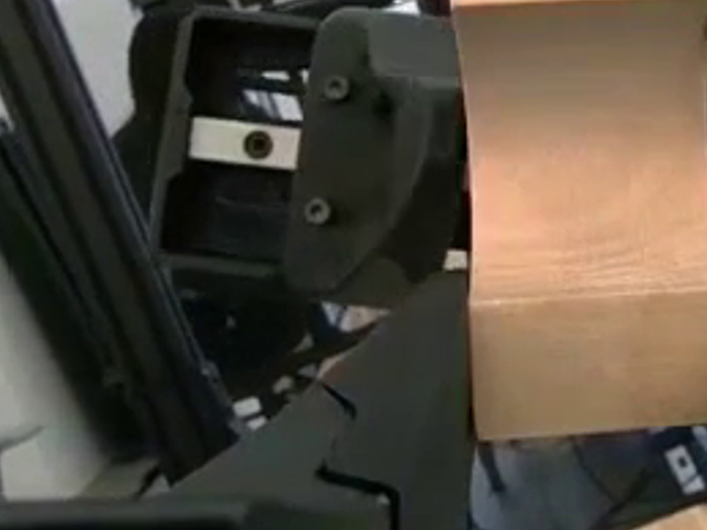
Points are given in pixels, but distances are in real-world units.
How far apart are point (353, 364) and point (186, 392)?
1.581 ft

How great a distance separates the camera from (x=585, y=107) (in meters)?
0.101

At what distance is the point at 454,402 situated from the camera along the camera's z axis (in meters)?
0.081

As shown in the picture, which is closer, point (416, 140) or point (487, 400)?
point (487, 400)

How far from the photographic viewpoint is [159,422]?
21.88 inches

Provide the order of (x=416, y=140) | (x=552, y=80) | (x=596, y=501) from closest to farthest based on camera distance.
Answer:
(x=552, y=80) < (x=416, y=140) < (x=596, y=501)

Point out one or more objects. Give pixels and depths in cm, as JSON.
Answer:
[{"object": "block", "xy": [593, 151], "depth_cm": 10.1}]

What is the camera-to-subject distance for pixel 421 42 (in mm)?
174

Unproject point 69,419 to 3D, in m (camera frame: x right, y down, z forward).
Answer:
(-1.171, 0.640, 4.195)

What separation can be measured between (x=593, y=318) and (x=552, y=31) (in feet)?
0.109

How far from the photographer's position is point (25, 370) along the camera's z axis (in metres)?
4.078

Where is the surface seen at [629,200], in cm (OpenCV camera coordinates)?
(3.2, -0.7, 9.9)

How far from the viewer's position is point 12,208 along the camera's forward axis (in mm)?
4260

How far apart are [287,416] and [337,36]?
0.388 ft

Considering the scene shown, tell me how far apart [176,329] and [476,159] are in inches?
18.01

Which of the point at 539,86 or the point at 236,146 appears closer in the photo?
the point at 539,86

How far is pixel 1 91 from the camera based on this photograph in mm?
531

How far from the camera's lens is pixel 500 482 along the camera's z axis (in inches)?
105.80
